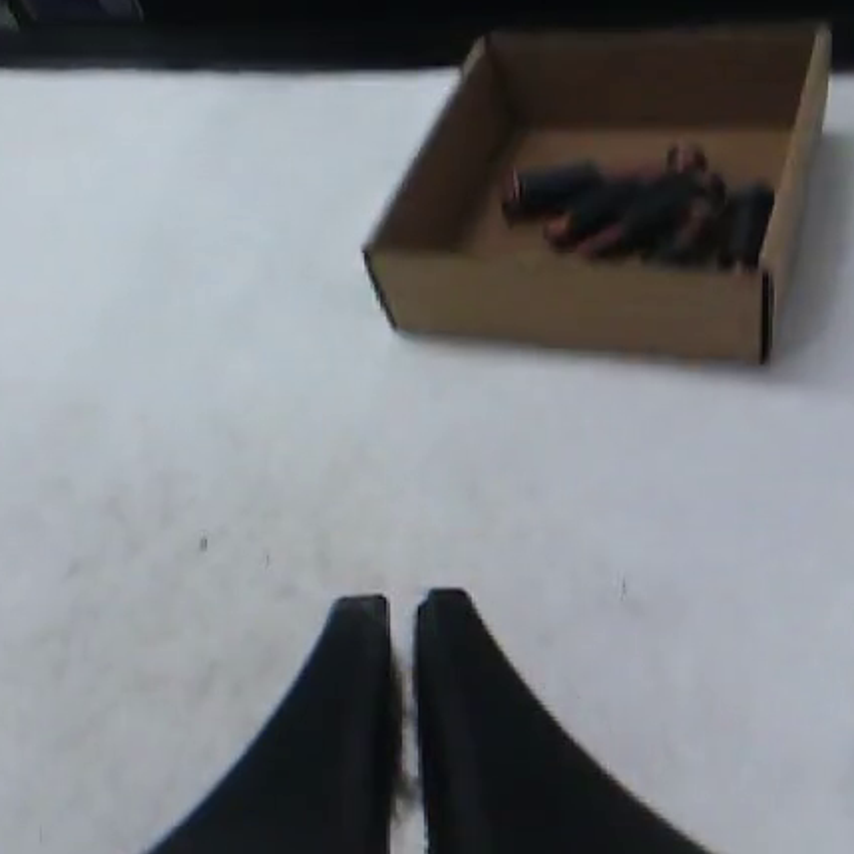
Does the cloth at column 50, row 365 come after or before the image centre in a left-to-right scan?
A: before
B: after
A
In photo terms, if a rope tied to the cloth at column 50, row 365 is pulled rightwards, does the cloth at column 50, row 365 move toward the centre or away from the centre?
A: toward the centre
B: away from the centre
A
